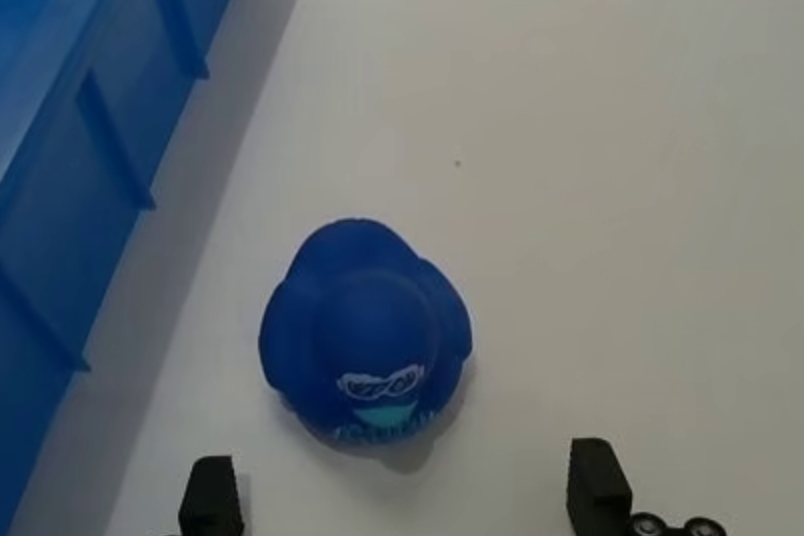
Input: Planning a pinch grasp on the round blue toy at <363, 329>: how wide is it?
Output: 1.8 inches
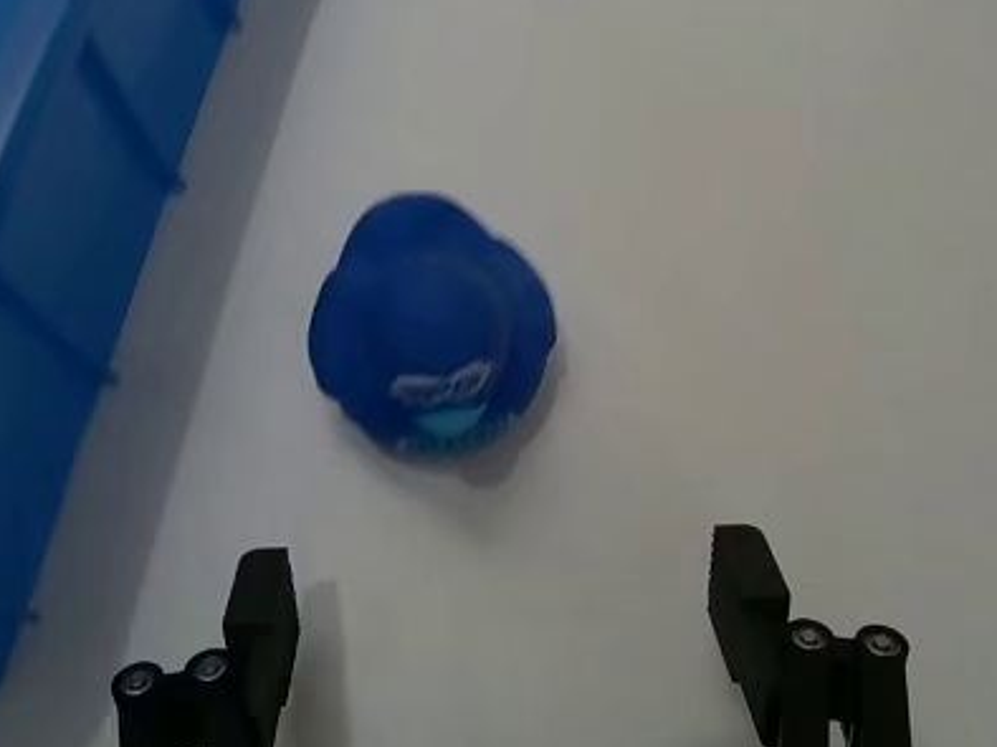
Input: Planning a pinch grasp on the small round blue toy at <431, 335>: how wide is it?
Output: 1.8 inches
